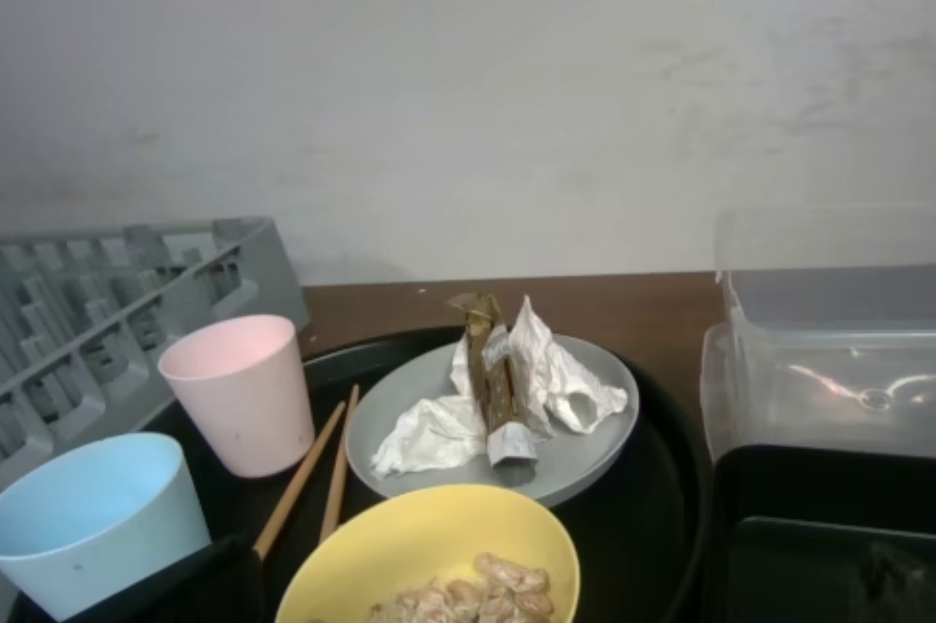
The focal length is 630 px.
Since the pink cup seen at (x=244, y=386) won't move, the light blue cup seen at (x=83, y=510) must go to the right in the image to meet it.
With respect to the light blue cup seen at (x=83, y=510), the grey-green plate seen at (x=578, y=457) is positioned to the right in the frame.
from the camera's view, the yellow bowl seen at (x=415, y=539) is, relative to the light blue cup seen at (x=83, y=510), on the right.
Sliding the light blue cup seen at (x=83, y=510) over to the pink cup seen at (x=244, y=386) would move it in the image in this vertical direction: up.
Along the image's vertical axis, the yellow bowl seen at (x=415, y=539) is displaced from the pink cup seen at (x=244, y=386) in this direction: down.
